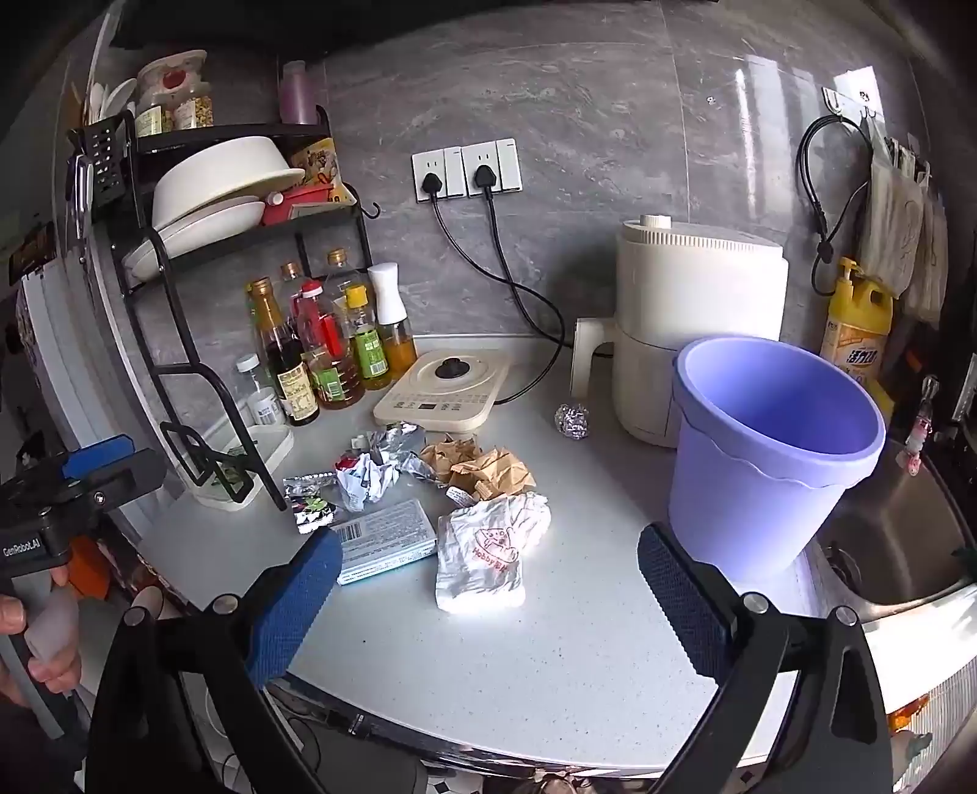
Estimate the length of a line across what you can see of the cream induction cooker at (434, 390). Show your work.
Actual size ≈ 16.4 cm
Opposite edges: (390, 390), (498, 391)
Size in the image = √((498 - 390)² + (391 - 390)²) = 108 px
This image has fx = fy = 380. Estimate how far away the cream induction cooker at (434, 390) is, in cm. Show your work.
Depth = focal length · actual size / size in the image = 380 · 16.4 / 108 = 57.7 cm
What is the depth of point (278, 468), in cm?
44.6
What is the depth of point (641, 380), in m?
0.366
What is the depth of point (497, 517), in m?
0.338
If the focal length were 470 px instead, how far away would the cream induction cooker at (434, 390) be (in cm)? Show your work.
Depth = focal length · actual size / size in the image = 470 · 16.4 / 108 = 71.4 cm
